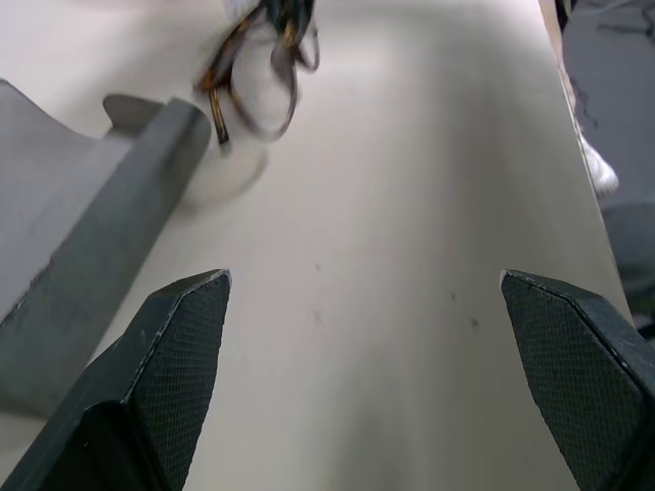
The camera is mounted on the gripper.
1. Is the spot at pixel 174,198 more in the foreground than the spot at pixel 604,425? True or false?
false
2. Please tell me the depth of the spot at pixel 583,171 as seen from the camera.
0.200 m
3. Tell me the distance from the camera to the spot at pixel 199,231.
0.193 m
